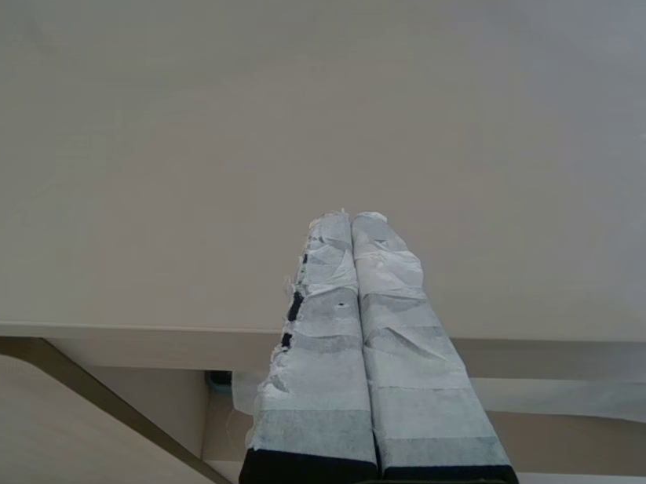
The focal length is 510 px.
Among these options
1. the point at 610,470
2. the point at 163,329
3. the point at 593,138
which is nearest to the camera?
the point at 163,329

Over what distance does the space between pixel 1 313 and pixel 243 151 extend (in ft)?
0.484

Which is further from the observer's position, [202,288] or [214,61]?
[214,61]

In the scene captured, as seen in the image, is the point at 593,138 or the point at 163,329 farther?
the point at 593,138

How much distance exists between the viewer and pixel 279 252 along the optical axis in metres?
0.253

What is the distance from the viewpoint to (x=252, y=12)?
35.8cm

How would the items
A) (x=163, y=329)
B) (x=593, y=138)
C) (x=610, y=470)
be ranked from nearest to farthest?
(x=163, y=329), (x=593, y=138), (x=610, y=470)

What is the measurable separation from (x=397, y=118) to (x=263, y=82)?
0.283 ft

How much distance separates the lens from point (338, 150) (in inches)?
11.45

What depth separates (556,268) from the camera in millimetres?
251

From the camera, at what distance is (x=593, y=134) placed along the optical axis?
0.982 feet

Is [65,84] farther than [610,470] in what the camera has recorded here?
No

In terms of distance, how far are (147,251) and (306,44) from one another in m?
0.178

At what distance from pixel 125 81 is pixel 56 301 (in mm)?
152

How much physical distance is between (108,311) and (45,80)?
0.573 feet

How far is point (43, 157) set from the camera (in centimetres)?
28.4

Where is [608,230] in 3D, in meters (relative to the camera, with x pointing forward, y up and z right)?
(0.264, 0.006, 0.145)

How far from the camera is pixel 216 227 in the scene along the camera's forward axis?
261 millimetres

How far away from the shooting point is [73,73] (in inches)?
12.68

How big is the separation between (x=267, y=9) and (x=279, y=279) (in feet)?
0.702

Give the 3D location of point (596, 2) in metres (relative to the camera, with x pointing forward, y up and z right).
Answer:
(0.366, 0.167, 0.191)

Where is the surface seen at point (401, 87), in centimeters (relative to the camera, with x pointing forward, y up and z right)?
(31.9, 9.5, 4.8)

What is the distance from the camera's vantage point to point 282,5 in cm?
36.3
